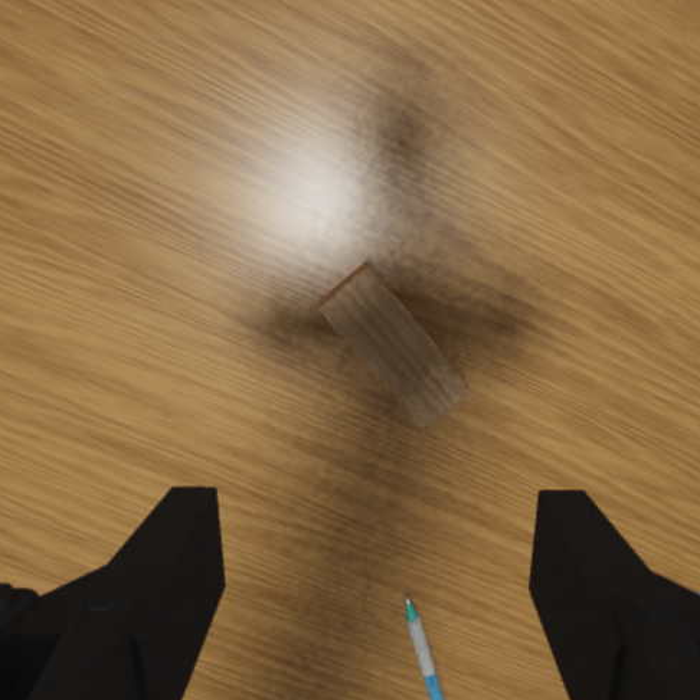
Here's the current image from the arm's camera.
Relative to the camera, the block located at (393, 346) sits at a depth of 26.2cm.
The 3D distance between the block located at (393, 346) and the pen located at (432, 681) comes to 21.6cm.
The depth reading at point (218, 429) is 29.8cm.
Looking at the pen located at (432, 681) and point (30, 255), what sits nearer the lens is point (30, 255).
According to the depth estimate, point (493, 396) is 29.0cm from the camera.
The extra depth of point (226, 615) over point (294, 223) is 6.5cm.
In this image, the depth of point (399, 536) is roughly 31.5cm.
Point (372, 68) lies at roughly 24.8cm from the camera.
